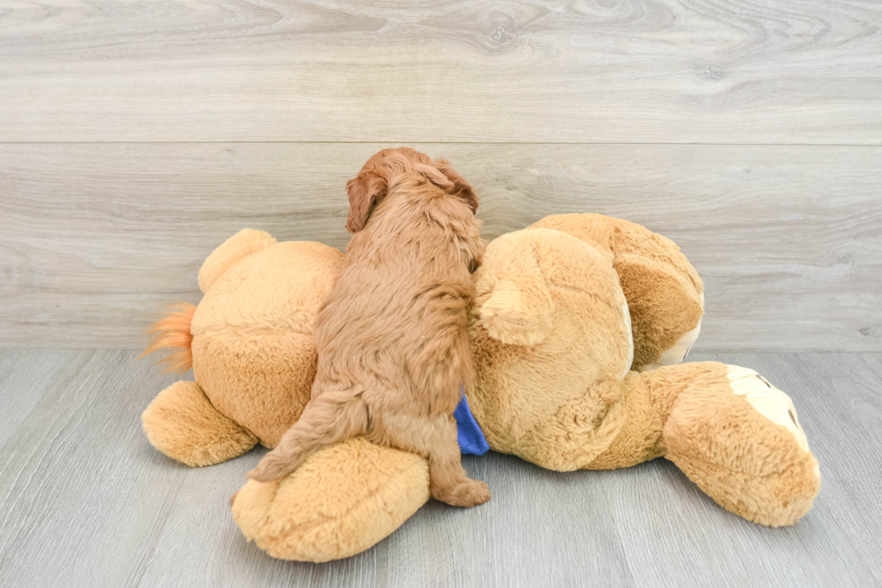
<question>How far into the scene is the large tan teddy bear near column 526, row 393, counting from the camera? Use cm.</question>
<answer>~78.3 centimeters</answer>
